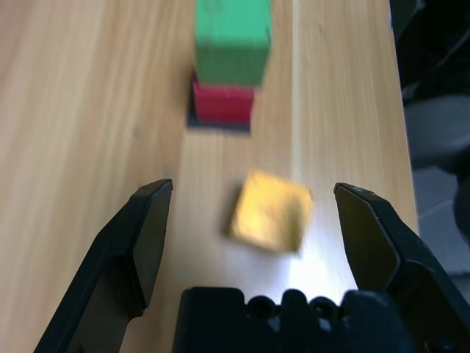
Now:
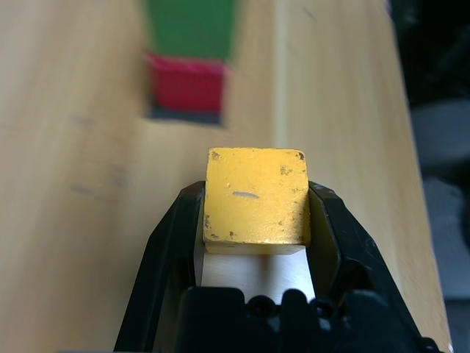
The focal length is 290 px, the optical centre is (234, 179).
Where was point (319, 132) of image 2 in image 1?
[329, 140]
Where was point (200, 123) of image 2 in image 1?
[231, 135]
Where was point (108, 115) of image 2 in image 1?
[157, 129]
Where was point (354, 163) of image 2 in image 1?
[358, 166]
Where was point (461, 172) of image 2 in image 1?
[458, 162]
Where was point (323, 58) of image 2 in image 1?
[333, 73]
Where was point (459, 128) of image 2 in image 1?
[457, 121]
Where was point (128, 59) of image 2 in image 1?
[169, 80]
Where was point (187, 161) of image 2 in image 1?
[223, 167]
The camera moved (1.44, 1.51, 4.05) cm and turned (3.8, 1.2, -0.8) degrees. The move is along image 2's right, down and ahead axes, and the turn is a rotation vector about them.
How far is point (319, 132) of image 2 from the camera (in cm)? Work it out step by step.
Same point in image 1: (329, 140)
Lens distortion: small
Corrected for the turn = (329, 140) rotated by (-3.8, -1.2, 0.8) degrees = (322, 161)
Shift in y = 161 - 132 = 29 px
Pixels from centre = 161 - 179 = -18 px
Depth = (focal length · move down - pixels from centre · move ahead) / shift = (290 · 1.51 - (-18) · 4.05) / 29 = (437.9 - (-72.9)) / 29 = 510.8 / 29 = 17.6 cm
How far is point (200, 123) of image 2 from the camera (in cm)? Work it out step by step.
Same point in image 1: (231, 135)
Lens distortion: small
Corrected for the turn = (231, 135) rotated by (-3.8, -1.2, 0.8) degrees = (225, 154)
Shift in y = 154 - 123 = 31 px
Pixels from centre = 154 - 179 = -25 px
Depth = (focal length · move down - pixels from centre · move ahead) / shift = (290 · 1.51 - (-25) · 4.05) / 31 = (437.9 - (-101.25)) / 31 = 539.15 / 31 = 17.4 cm
